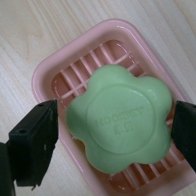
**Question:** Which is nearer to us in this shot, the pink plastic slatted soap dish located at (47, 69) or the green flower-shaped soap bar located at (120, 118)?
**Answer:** green flower-shaped soap bar

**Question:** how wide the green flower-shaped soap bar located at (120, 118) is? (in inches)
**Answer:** 2.2

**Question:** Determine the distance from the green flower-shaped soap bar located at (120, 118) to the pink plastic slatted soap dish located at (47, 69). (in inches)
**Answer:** 2.4

